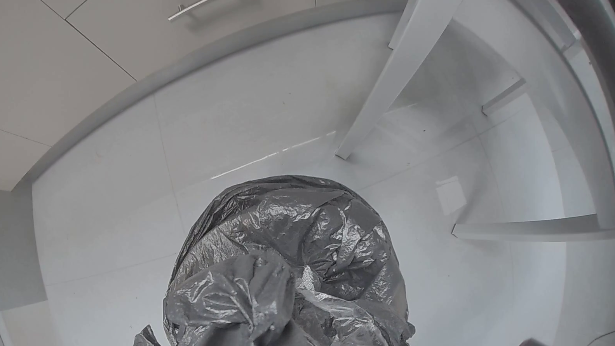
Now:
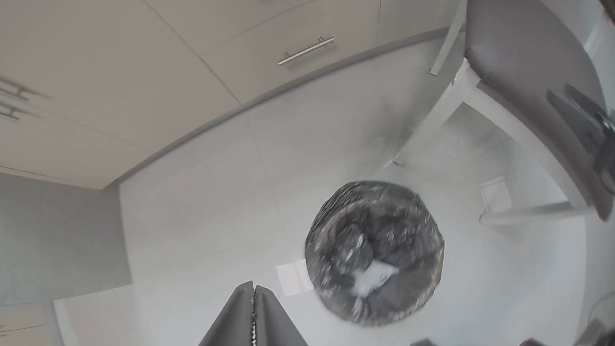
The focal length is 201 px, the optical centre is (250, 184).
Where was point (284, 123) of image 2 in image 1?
[196, 106]
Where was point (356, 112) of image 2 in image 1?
[288, 91]
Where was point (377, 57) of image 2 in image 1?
[322, 27]
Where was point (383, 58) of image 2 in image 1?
[330, 28]
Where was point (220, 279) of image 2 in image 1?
[125, 302]
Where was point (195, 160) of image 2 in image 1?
[98, 155]
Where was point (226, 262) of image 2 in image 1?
[129, 282]
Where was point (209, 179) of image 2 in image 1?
[110, 179]
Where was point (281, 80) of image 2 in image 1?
[185, 47]
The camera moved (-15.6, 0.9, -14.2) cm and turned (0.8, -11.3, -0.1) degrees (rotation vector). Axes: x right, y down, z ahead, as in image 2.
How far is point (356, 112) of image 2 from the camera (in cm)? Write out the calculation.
Same point in image 1: (288, 91)
Lens distortion: too large to triangulate
Estimated depth ≈ 57.8 cm
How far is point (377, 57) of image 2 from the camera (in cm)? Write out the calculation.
Same point in image 1: (322, 27)
Lens distortion: too large to triangulate
Estimated depth ≈ 56.4 cm
